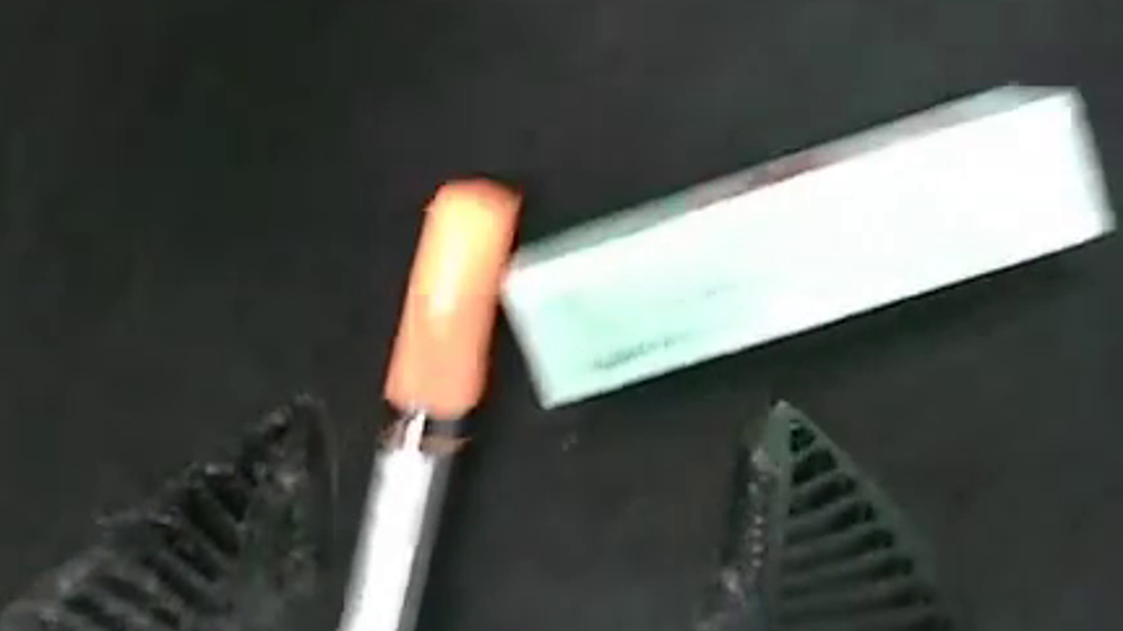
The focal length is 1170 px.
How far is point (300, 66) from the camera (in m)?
0.137
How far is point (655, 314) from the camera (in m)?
0.131
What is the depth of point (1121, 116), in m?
0.134
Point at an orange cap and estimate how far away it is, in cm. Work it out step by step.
Pixel: (439, 366)
Edge pixels: (429, 409), (481, 181)
Size in pixels = √((481 − 429)² + (409 − 181)²) = 234 px
Physical size ≈ 2.7 cm
Distance = focal length × physical size ÷ size in pixels = 1170 × 2.7 ÷ 234 = 13.5 cm
